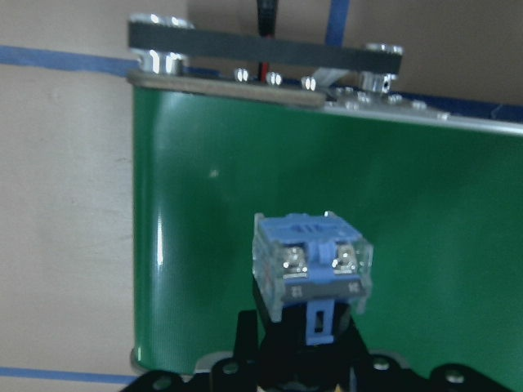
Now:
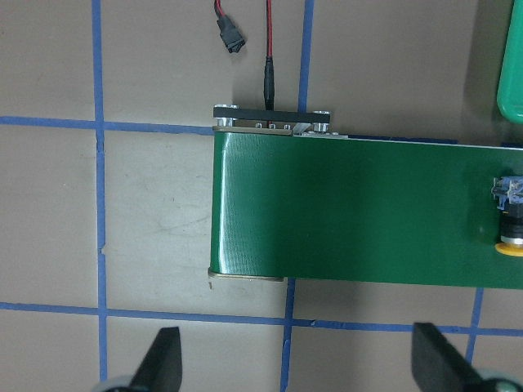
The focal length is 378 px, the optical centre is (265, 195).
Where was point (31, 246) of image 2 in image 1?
out of view
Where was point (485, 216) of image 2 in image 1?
out of view
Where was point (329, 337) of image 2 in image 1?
out of view
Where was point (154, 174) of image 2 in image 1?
[29, 151]
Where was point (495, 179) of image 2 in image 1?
out of view
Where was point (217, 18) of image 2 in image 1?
out of view
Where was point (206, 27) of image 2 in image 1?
out of view
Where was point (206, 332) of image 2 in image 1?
out of view
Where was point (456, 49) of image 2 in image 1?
out of view
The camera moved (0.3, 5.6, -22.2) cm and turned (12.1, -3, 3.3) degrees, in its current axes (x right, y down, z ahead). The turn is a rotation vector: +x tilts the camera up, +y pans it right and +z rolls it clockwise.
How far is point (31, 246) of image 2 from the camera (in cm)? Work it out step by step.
In image 1: out of view, so can't triangulate
Depth by eye ≈ 47.6 cm
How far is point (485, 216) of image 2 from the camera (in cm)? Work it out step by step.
In image 1: out of view, so can't triangulate
Depth by eye ≈ 39.6 cm
